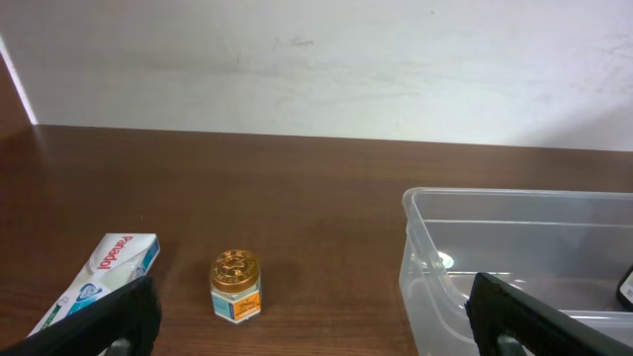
find the forward offset of the container seen at (548,238) from the fingertips along the approach axis
(in mm) Tell me briefly.
181 millimetres more.

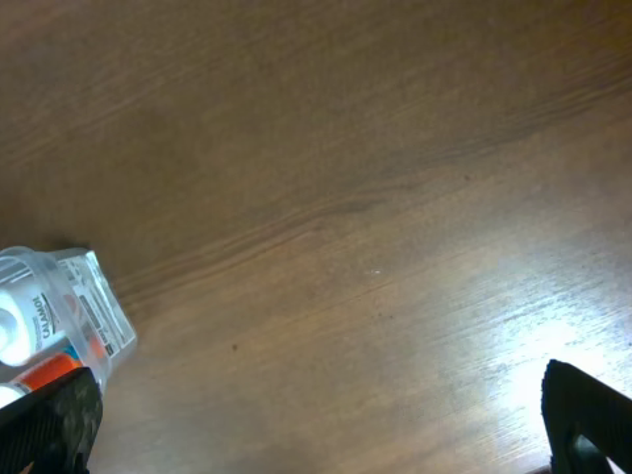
find the forward offset of the container seen at (54,281) from the fingertips along the approach axis
(in mm) Tell me briefly.
206 millimetres more.

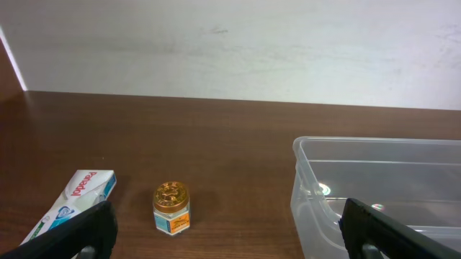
find the forward offset of the container seen at (399,173) from the fingertips along the approach axis
(in mm) Tell me briefly.
181 millimetres more.

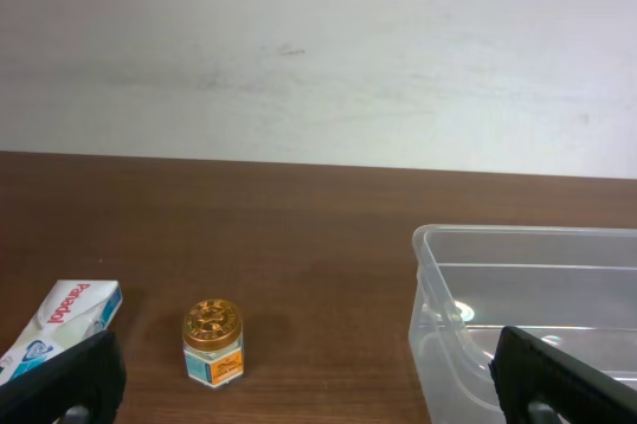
find the forward offset of the box seen at (81,303) from the fingertips along the approach axis
(in mm) Tell me briefly.
161 millimetres more.

